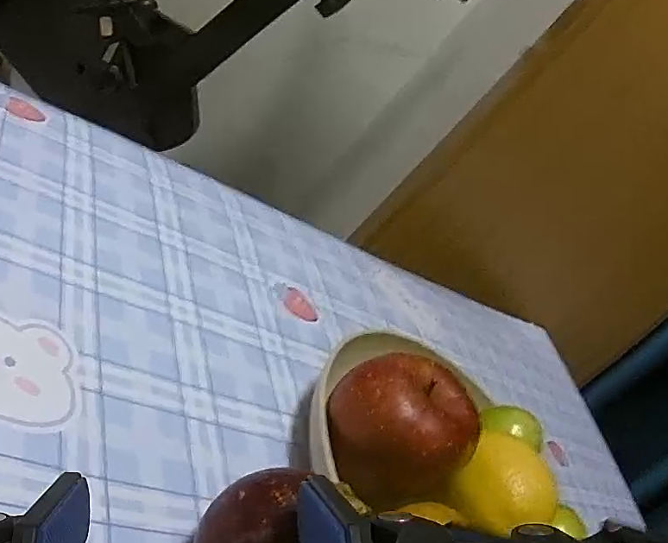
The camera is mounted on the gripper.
The camera sees the spot at pixel x=524, y=352 at a depth of 589 mm.
The camera sees the spot at pixel x=341, y=394 at a depth of 243 mm.
The camera sees the spot at pixel x=352, y=524 at a depth of 111 mm.
The camera sees the spot at pixel x=160, y=25 at a depth of 923 mm.
The camera sees the spot at pixel x=582, y=423 at a depth of 580 mm.
